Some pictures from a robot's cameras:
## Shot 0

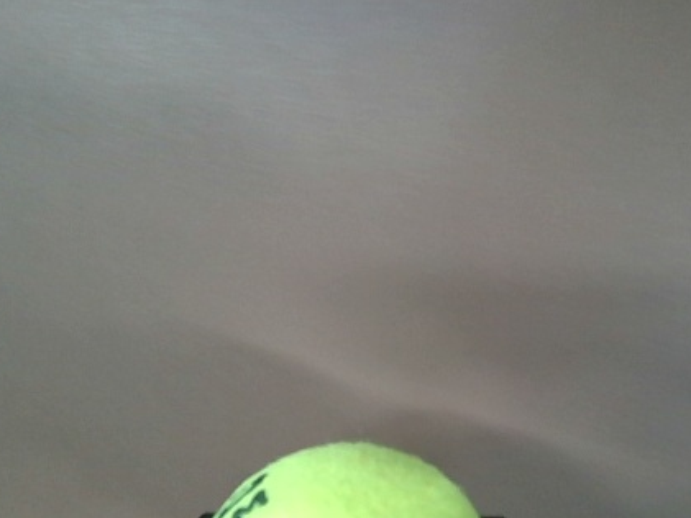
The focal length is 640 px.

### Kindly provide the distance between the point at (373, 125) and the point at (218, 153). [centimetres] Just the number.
4.4

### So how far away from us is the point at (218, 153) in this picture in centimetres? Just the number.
18.4

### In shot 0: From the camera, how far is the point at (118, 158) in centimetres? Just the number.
18.8

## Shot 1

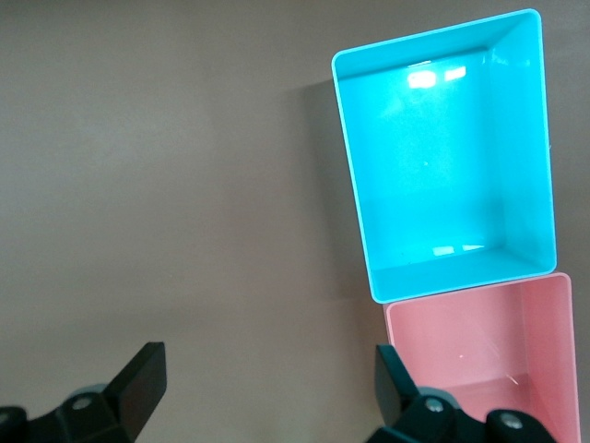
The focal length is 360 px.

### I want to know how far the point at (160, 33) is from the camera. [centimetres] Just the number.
50.8

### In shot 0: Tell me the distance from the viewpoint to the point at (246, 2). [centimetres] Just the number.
17.9

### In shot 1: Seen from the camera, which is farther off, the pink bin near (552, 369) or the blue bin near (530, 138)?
pink bin

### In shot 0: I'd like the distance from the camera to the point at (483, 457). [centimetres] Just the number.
17.9

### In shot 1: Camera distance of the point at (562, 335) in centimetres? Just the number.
49.5

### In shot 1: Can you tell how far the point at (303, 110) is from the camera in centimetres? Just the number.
52.2

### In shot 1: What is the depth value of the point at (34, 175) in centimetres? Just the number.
55.4

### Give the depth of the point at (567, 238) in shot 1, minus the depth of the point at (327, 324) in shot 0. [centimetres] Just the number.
36.0

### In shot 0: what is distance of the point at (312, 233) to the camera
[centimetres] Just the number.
18.1

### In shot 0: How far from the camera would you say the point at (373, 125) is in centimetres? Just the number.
17.6

